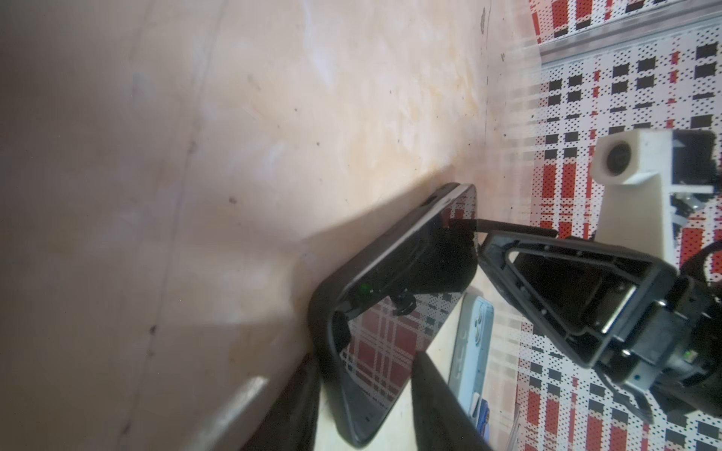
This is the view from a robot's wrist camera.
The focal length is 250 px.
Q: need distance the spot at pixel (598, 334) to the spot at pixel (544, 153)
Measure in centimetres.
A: 54.4 cm
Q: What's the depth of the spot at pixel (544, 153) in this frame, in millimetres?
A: 561 mm
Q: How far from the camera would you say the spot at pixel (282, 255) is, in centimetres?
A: 8.5 cm
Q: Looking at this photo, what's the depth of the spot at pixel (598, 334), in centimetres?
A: 13.3 cm
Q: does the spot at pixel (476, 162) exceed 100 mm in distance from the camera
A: yes
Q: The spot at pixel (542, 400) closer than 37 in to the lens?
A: yes
